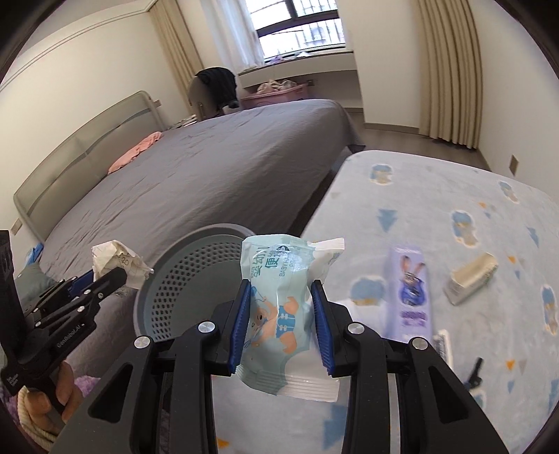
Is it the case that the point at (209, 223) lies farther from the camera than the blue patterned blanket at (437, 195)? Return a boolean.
true

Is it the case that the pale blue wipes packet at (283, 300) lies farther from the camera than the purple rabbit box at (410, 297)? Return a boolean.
false

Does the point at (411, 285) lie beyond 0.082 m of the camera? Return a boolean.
true

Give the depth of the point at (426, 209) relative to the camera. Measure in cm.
31.4 cm

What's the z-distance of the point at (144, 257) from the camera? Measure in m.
0.400 m

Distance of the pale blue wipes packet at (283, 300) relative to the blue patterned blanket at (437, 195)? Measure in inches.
15.5 in

